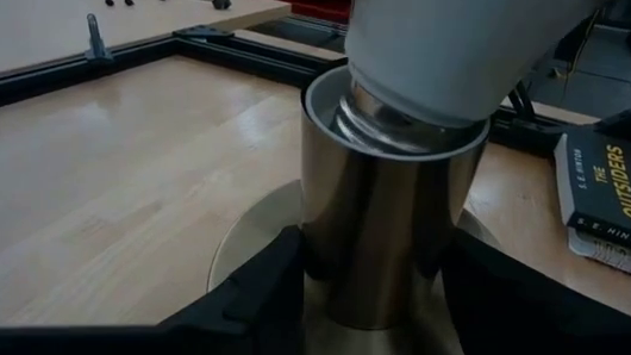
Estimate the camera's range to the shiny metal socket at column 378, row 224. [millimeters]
80 mm.
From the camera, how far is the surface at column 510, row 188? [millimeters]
338 mm.
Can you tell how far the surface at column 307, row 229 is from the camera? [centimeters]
9.6 cm.
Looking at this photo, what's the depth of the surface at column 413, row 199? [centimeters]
7.5 cm.
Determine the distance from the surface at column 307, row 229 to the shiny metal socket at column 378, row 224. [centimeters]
2.2 cm.
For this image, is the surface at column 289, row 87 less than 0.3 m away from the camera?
No.
